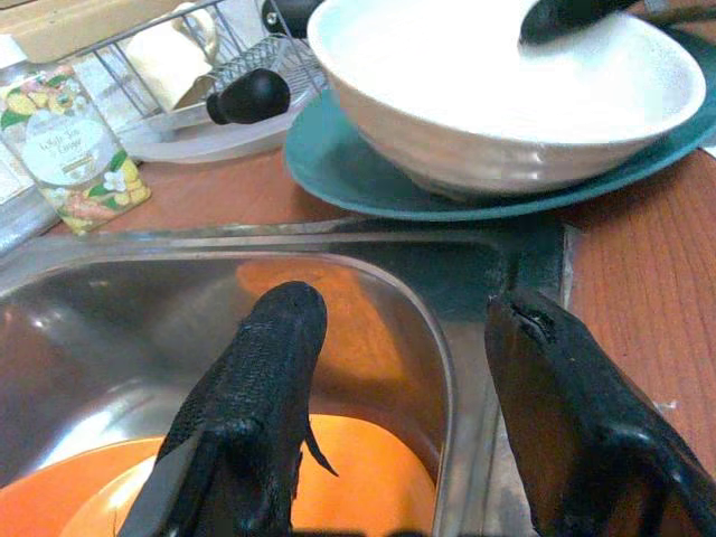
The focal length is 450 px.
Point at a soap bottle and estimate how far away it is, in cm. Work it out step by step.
Pixel: (53, 128)
Edges: (15, 155), (93, 103)
Size in pixels = √((93 − 15)² + (155 − 103)²) = 94 px
Actual size ≈ 6.9 cm
Depth = focal length × actual size ÷ size in pixels = 450 × 6.9 ÷ 94 = 33.0 cm
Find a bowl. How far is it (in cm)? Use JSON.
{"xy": [577, 84], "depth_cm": 24.1}
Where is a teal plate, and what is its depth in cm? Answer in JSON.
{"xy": [331, 162], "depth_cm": 26.9}
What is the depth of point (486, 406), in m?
0.148
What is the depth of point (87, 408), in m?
0.366
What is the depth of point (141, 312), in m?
0.339
